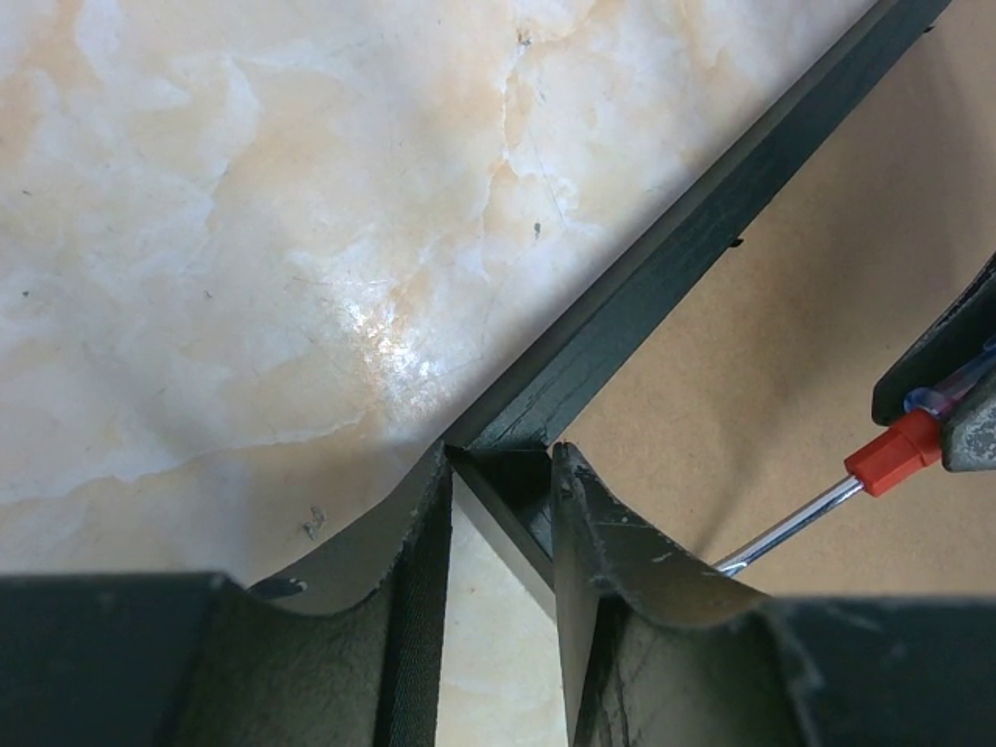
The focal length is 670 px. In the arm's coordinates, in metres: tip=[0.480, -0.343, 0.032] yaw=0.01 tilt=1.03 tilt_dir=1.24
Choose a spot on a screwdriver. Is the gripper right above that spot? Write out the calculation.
Screwdriver: at (901, 450)
Spot straight below the gripper: (497, 460)
Gap right in the image ≈ 0.099 m
Gap up in the image ≈ 0.001 m
Image right, in the arm's axes = (cos(yaw), sin(yaw)) = (cos(0.01), sin(0.01)) = (1.000, 0.010)
Image up, in the arm's axes = (-sin(yaw), cos(yaw)) = (-0.010, 1.000)
Move = gap right · image right + gap up · image up = 0.099 · (1.000, 0.010) + 0.001 · (-0.010, 1.000) = (0.099, 0.002) m
Goal = tip + move = (0.480, -0.343) + (0.099, 0.002) = (0.579, -0.341) m
Length of the move = √(0.099² + 0.002²) = 0.099 m
Lined up (within 0.02 m)? 0.099 ≥ 0.02, so no
